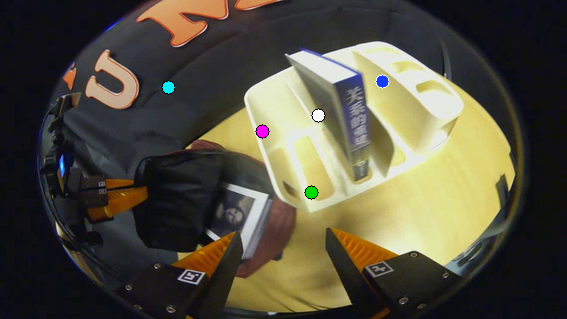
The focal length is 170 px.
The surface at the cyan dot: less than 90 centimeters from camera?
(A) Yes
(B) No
(A) Yes
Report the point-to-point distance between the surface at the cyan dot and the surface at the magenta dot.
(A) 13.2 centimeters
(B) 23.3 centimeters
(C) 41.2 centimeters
(C) 41.2 centimeters
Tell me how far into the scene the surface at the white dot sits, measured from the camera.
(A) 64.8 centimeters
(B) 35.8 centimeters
(B) 35.8 centimeters
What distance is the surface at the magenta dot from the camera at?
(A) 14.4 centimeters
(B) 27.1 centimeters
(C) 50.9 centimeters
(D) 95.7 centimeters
(B) 27.1 centimeters
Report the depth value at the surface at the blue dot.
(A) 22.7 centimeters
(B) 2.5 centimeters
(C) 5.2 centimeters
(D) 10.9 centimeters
(A) 22.7 centimeters
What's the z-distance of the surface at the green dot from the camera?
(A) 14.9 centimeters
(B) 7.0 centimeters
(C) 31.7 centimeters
(C) 31.7 centimeters
